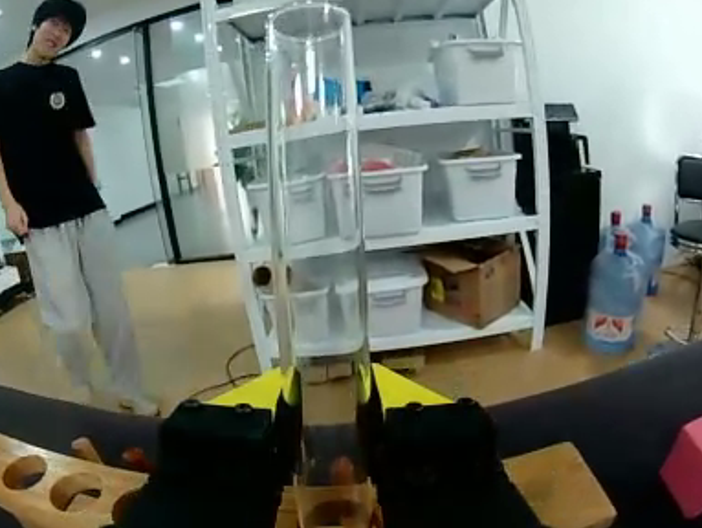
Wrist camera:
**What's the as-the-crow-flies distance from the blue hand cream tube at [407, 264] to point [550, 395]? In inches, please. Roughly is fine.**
I can't find the blue hand cream tube in this picture.

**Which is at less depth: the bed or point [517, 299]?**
I can't answer that: there isn't a bed in the photo.

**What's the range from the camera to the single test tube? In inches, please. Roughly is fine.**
about 4 inches

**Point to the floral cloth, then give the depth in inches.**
This image doesn't seem to have a floral cloth in it.

